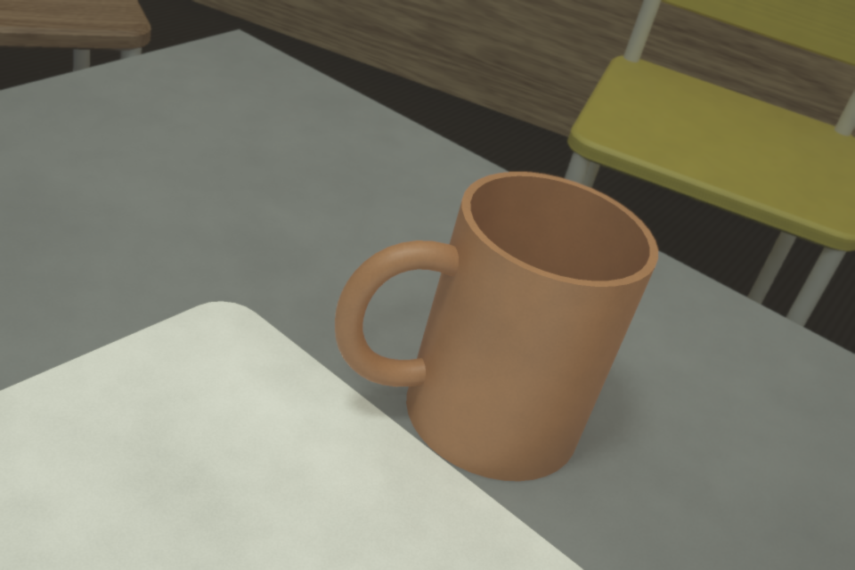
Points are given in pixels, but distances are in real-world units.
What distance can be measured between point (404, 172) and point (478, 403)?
0.712 feet

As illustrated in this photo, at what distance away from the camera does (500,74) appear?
249.3 cm

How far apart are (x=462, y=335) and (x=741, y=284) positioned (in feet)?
6.20

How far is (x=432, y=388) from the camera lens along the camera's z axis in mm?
354

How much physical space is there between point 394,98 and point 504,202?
215.5 cm

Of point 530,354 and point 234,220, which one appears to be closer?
point 530,354

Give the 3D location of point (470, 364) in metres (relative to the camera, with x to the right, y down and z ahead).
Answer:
(0.015, 0.027, 0.335)

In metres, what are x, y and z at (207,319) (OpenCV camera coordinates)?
(-0.088, 0.014, 0.393)

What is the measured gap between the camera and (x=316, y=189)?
0.49 meters

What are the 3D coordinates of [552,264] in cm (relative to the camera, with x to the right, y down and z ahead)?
(4.9, -0.8, 38.0)

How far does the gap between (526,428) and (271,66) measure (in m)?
0.34

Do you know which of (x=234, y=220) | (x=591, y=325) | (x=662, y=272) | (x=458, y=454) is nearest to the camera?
(x=591, y=325)

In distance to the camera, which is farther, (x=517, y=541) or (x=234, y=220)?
(x=234, y=220)

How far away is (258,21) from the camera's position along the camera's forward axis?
8.687 ft

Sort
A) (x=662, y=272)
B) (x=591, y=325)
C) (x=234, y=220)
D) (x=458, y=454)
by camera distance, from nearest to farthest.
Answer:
(x=591, y=325), (x=458, y=454), (x=234, y=220), (x=662, y=272)

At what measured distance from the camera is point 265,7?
8.595 ft

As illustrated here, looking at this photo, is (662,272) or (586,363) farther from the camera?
(662,272)

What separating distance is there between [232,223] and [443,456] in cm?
16.2

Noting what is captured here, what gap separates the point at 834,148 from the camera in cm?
160.1

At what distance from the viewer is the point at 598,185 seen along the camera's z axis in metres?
2.33

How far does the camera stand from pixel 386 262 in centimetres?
32.2

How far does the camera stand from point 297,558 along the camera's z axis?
12.18 inches

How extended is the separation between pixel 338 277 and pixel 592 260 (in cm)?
12.3
